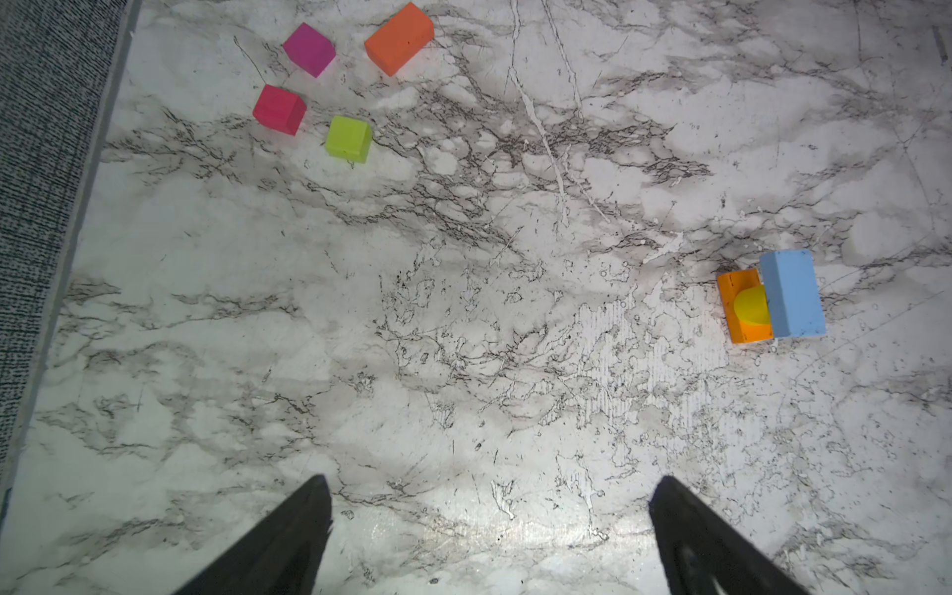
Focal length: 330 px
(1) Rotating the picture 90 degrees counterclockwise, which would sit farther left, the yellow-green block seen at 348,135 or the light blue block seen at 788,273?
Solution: the yellow-green block
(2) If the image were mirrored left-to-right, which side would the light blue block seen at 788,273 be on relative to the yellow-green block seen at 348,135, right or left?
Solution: left
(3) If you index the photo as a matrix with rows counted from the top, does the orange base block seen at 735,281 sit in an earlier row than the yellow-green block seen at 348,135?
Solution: no
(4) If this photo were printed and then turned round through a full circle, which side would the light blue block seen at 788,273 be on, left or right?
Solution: right
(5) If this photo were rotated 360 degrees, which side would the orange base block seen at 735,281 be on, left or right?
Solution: right
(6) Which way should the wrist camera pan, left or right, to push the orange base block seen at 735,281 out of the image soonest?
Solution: left
